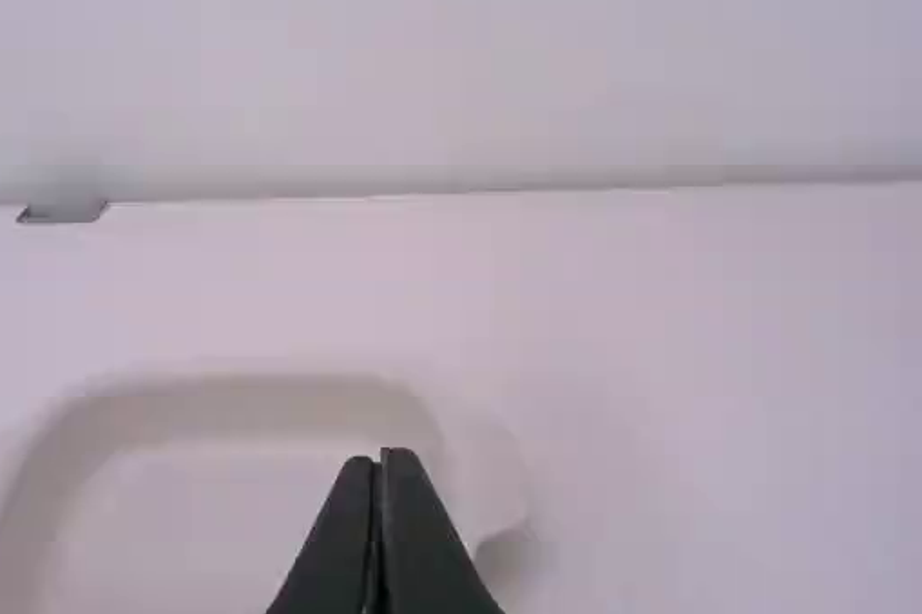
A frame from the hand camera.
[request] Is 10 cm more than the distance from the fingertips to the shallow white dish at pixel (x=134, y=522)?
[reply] No
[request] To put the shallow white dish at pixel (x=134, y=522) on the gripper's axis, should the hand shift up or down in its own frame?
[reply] Down
